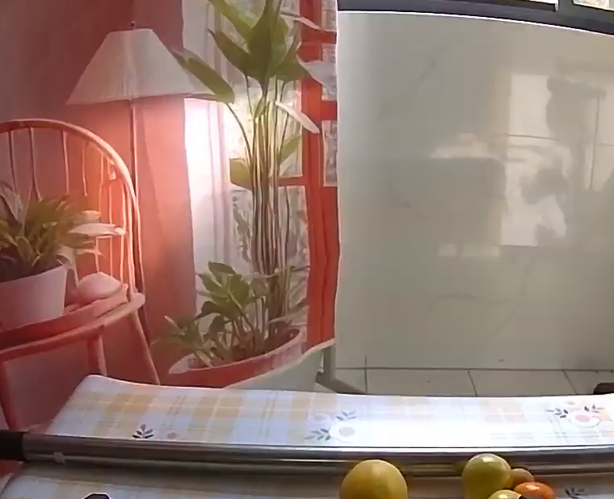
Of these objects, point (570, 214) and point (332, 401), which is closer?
point (332, 401)

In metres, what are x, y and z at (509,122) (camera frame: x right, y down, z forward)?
(0.519, -0.345, 1.495)

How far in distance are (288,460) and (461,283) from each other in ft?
3.904

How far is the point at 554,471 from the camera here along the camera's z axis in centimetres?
50.7

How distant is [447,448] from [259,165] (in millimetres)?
802

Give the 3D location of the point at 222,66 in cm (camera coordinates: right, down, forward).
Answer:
(-15.6, -34.8, 109.8)

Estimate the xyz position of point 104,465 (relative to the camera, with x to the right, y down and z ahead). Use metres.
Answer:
(-0.198, 0.204, 0.536)

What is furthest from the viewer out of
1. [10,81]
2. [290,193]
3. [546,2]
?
[546,2]

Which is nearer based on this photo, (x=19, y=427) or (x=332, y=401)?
(x=332, y=401)

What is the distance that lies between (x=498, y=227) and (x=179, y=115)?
0.919m

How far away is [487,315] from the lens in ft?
5.412

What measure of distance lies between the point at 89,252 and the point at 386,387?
0.950 meters

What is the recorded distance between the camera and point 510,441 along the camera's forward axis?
578mm

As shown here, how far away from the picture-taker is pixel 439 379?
5.434 ft

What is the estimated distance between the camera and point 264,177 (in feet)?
4.005

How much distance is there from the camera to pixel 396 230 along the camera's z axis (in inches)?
62.33

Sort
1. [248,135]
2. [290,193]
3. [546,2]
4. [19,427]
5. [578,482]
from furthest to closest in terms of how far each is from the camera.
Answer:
[546,2] → [290,193] → [248,135] → [19,427] → [578,482]

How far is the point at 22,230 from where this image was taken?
35.34 inches

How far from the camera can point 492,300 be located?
64.46 inches

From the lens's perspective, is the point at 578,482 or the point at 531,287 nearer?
the point at 578,482

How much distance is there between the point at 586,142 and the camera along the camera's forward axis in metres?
1.494

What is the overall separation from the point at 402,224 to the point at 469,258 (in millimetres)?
210

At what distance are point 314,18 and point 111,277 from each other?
672 millimetres
